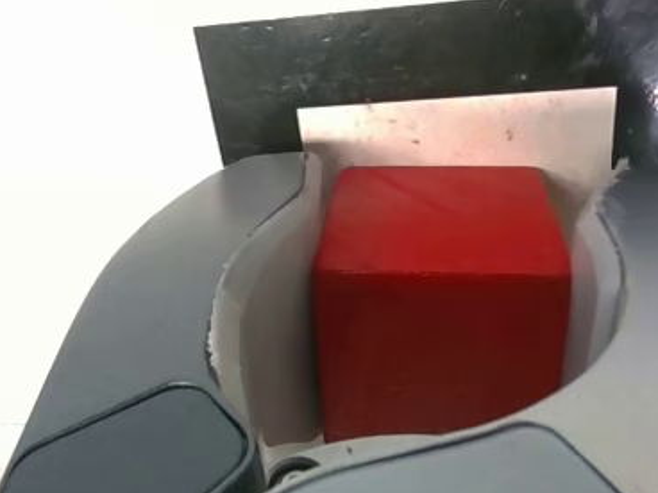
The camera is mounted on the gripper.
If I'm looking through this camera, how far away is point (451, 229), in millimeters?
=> 121 millimeters
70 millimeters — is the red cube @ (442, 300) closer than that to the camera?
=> no
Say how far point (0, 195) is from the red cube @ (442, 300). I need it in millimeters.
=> 110 millimeters
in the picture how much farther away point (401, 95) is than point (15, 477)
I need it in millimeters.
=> 68 millimeters
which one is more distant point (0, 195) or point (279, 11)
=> point (0, 195)
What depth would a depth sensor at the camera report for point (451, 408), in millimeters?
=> 122 millimeters
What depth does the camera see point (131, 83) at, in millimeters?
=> 142 millimeters
